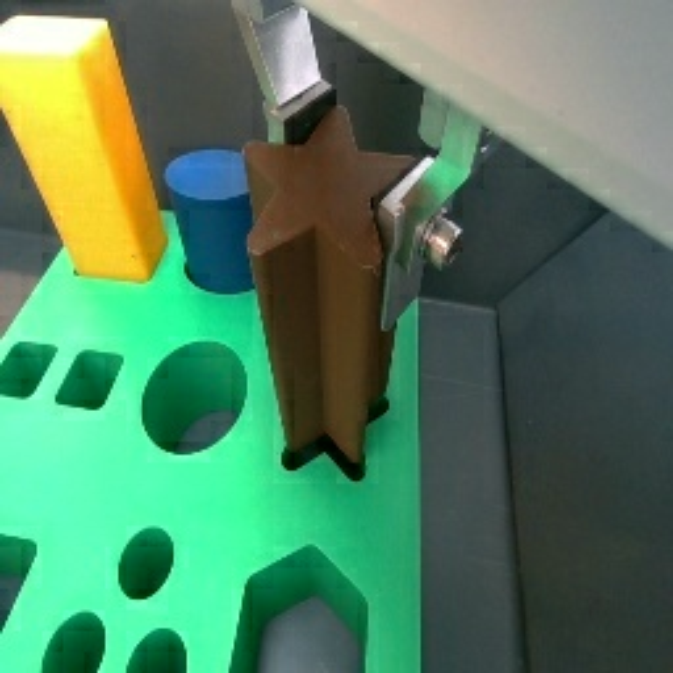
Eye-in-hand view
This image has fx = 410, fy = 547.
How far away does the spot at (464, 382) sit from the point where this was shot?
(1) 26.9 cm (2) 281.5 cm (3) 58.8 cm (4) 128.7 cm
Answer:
(1)
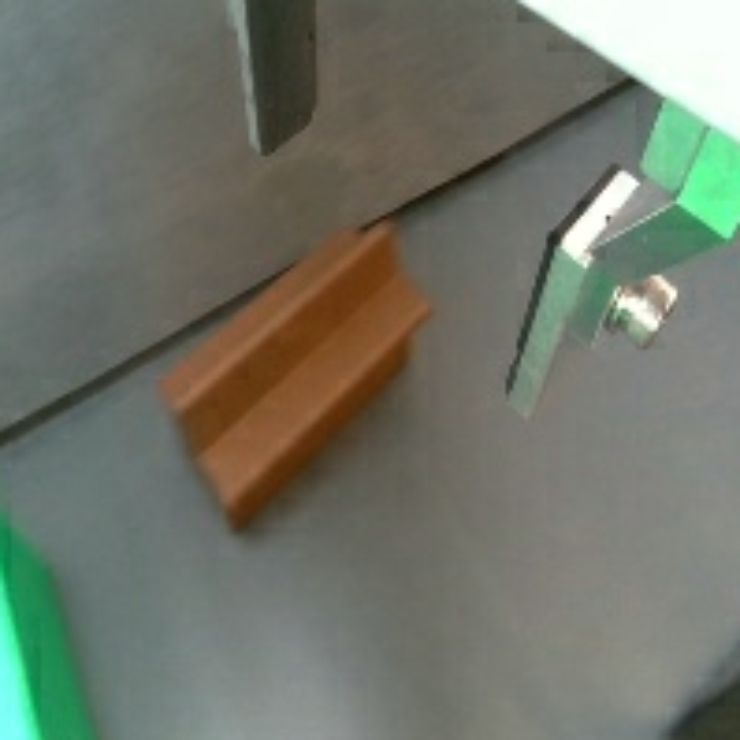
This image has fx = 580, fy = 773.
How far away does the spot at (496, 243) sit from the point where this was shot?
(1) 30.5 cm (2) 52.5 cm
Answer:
(1)
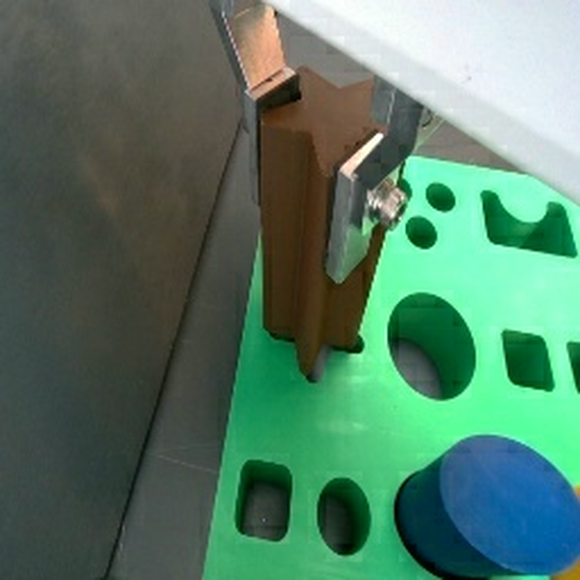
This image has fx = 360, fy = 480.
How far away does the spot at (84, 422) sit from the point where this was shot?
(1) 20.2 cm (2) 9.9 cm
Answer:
(1)
